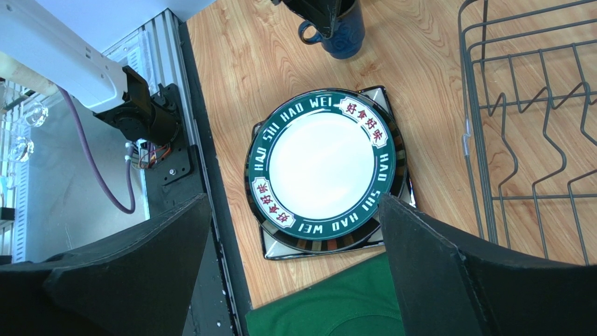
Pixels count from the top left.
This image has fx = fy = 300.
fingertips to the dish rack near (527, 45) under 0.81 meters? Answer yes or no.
Yes
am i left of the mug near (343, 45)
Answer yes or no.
Yes
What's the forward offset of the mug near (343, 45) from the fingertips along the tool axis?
0.314 meters
